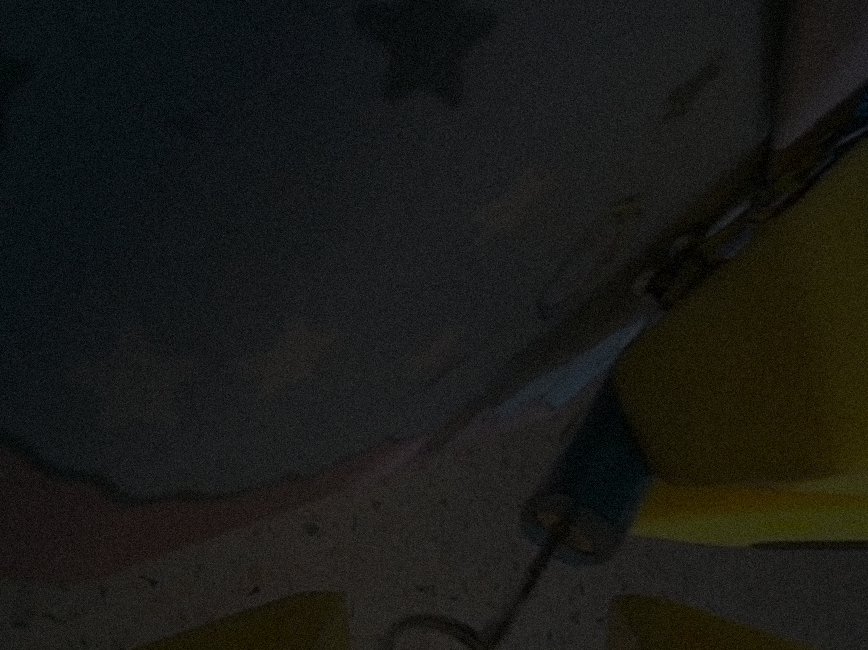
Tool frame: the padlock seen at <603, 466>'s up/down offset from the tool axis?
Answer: up: 1.7 centimeters
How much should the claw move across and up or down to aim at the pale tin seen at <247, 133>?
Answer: left: 1.2 centimeters, then up: 6.2 centimeters
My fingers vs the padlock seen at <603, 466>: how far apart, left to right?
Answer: right: 1.4 centimeters
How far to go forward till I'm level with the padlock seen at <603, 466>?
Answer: roughly 0.9 centimeters
